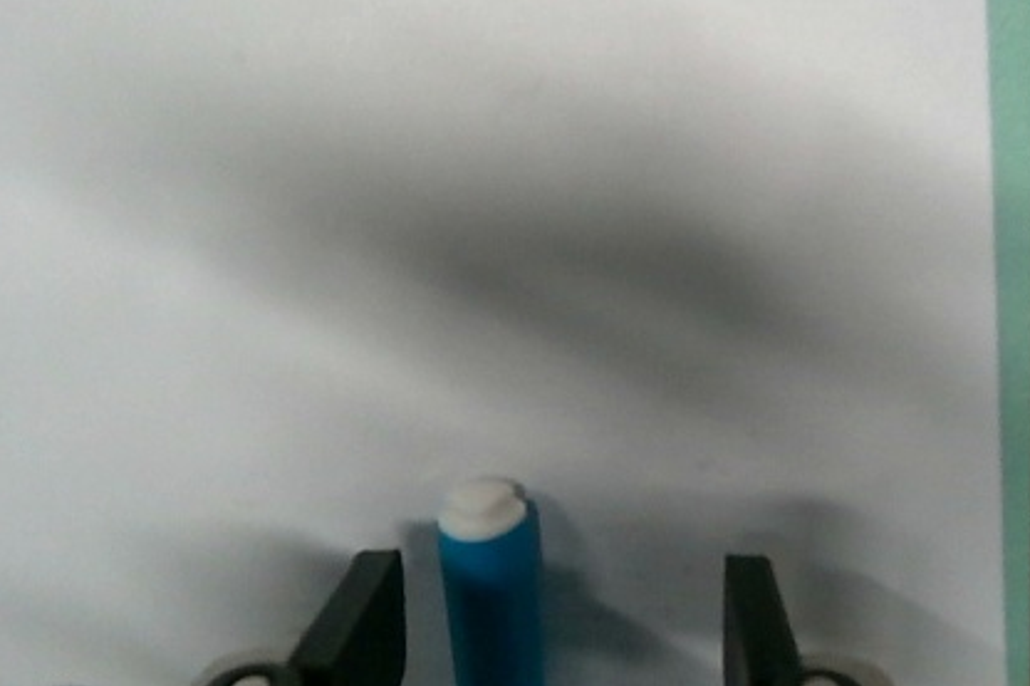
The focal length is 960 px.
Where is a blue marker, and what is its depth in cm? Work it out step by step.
Pixel: (491, 558)
Endpoints: (456, 667), (540, 662)
Size in pixels = sqrt((540 - 456)**2 + (667 - 662)**2) = 84 px
Real size ~ 1.4 cm
Depth = focal length * real size / size in pixels = 960 * 1.4 / 84 = 16.0 cm
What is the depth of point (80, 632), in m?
0.179
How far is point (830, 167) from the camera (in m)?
0.163
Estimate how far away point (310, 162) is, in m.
0.164
